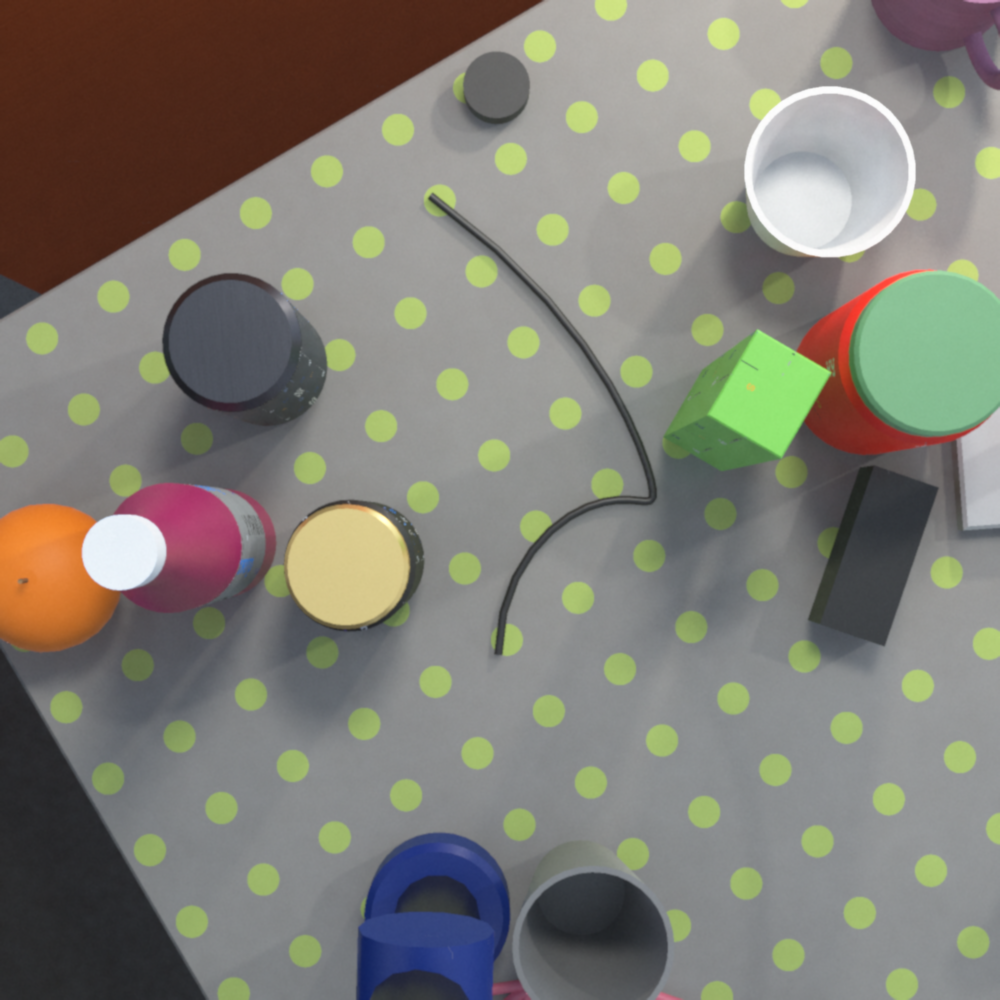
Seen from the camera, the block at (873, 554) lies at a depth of 32 inches.
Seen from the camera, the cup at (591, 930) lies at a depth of 34 inches.
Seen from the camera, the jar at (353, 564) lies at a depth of 29 inches.
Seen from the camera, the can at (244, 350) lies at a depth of 29 inches.
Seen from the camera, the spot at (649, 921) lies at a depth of 31 inches.
